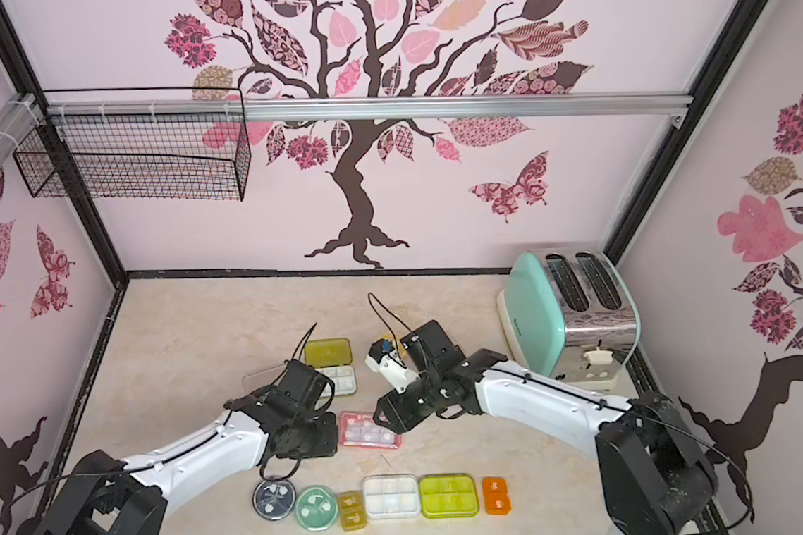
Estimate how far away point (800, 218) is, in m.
0.752
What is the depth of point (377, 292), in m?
1.198
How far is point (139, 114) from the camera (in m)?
0.925
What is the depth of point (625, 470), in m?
0.474
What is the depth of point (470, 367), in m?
0.674
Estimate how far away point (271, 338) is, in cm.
111.7
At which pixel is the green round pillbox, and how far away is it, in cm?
(316, 507), 86.4 cm
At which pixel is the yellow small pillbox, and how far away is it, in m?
(354, 515), 0.845 m
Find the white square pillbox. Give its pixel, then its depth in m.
(389, 495), 0.879 m
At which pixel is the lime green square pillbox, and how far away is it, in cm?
(442, 495), 88.1 cm
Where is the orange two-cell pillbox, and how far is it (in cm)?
(498, 501), 86.4 cm
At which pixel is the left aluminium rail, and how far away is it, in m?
(21, 113), 0.851 m
